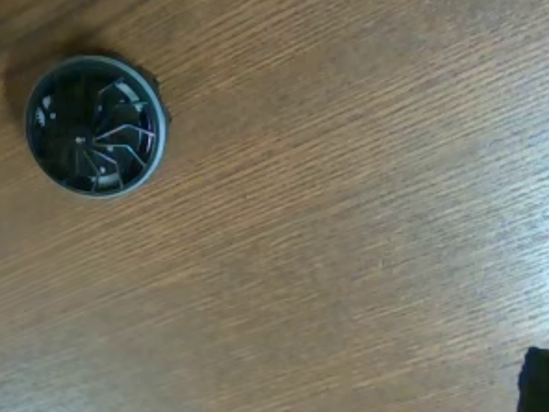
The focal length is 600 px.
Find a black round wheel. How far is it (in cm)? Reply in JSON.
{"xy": [97, 121], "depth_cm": 21.6}
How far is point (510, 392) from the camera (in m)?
0.25
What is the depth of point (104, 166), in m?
0.22
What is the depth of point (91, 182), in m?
0.22
